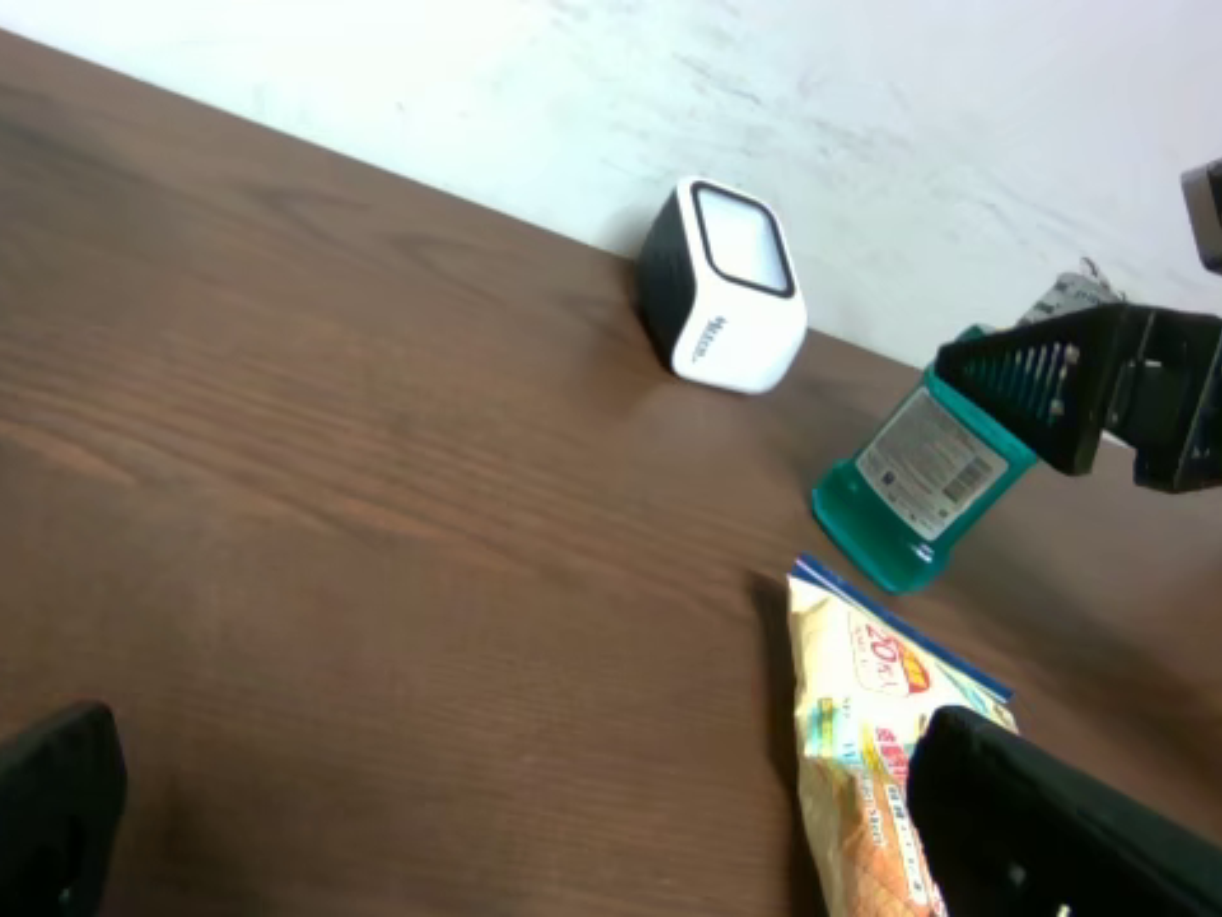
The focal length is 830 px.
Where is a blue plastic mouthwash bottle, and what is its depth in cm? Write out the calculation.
Location: (899, 500)
Opposite edges: (868, 441), (968, 529)
Apparent span = sqrt((968 - 868)^2 + (529 - 441)^2) = 133 px
True span: about 6.4 cm
Distance = focal length * true span / apparent span = 830 * 6.4 / 133 = 39.9 cm
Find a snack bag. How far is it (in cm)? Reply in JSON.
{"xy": [877, 676], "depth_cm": 32.1}
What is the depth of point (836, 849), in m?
0.269
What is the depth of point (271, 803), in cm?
23.4
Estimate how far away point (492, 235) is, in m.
0.570
